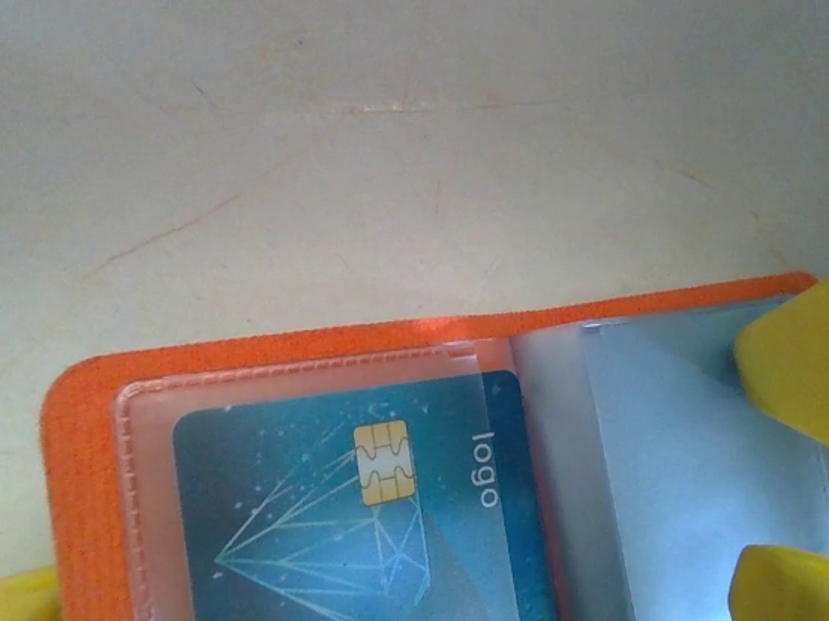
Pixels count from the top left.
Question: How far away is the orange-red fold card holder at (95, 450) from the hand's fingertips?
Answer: That's about 0.053 metres.

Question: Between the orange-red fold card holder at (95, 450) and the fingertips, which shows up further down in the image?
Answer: The fingertips are further down in the image.

